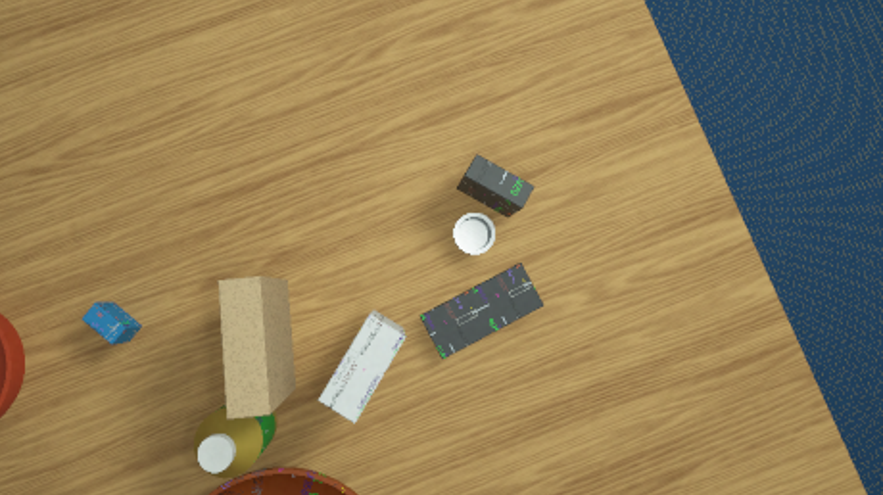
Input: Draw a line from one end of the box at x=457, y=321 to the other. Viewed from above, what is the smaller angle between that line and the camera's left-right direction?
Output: About 28 degrees.
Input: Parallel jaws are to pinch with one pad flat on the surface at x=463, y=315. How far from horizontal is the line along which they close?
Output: About 90 degrees.
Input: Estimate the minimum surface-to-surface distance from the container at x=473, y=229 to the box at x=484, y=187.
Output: About 14 millimetres.
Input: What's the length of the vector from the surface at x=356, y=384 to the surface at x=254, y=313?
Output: About 105 millimetres.
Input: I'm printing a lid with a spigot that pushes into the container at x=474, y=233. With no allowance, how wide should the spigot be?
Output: About 36 millimetres.
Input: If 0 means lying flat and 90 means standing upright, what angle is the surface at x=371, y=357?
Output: About 0 degrees.
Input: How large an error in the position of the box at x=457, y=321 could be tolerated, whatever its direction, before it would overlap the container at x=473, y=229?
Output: About 28 millimetres.
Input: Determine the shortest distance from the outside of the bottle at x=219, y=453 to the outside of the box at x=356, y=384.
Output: About 69 millimetres.
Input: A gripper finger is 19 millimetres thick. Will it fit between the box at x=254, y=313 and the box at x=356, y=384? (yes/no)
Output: Yes.
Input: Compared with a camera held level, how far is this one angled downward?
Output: About 85 degrees.
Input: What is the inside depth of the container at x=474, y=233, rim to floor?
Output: About 20 millimetres.
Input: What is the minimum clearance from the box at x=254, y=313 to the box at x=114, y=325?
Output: About 123 millimetres.
